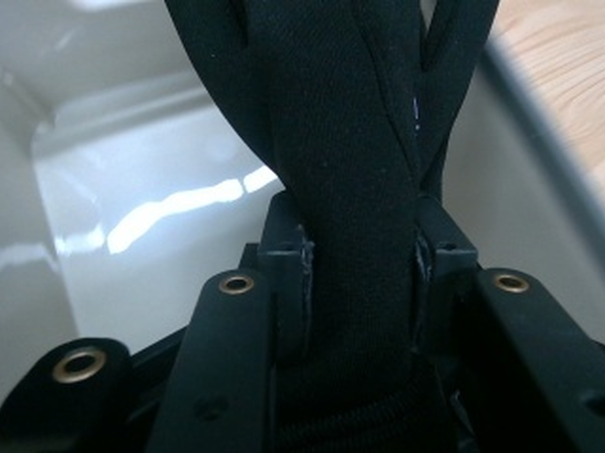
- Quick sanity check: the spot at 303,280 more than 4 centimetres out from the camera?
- yes
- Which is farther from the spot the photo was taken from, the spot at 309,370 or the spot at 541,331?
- the spot at 309,370
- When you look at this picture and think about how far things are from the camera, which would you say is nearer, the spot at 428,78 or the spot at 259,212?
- the spot at 428,78
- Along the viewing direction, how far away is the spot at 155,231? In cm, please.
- 20.0 centimetres
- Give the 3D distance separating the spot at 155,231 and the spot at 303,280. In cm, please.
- 13.5 centimetres
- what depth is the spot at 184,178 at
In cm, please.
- 20.9 centimetres
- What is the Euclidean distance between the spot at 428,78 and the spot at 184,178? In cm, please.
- 14.7 centimetres
